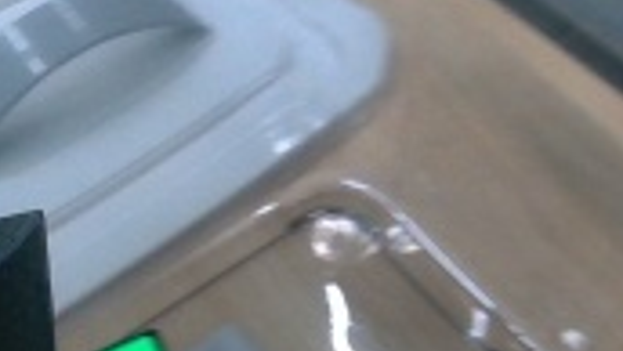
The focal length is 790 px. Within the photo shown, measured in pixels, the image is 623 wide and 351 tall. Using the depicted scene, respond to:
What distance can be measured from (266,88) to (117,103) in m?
0.06

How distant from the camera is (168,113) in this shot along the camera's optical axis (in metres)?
0.32

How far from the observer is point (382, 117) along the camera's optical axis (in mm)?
321

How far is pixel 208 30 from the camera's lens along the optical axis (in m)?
0.35

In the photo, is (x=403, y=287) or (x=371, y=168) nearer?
(x=403, y=287)

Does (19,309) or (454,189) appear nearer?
(19,309)

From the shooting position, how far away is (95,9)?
30.5 cm

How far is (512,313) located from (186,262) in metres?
0.12

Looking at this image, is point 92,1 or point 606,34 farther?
point 606,34

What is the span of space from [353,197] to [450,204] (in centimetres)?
3.7

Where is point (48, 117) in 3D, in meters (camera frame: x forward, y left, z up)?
(0.324, 0.109, 0.024)

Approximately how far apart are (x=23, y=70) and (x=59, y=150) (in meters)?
0.04

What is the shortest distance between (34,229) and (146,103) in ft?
0.81

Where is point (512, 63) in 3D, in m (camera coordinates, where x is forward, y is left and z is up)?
(0.338, -0.085, 0.047)

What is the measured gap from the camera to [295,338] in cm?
26.2

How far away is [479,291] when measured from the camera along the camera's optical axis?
27.3 cm

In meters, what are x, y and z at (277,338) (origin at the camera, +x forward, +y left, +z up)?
(0.262, 0.012, -0.055)

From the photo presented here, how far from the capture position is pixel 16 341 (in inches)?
3.14

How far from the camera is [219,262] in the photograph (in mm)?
281

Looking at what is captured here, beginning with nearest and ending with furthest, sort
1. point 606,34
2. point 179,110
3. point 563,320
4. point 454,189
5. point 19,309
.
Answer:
point 19,309, point 563,320, point 454,189, point 179,110, point 606,34

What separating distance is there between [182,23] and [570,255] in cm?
19.2

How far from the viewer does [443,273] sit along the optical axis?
27.7cm

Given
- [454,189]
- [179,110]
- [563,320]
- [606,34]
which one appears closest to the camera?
[563,320]
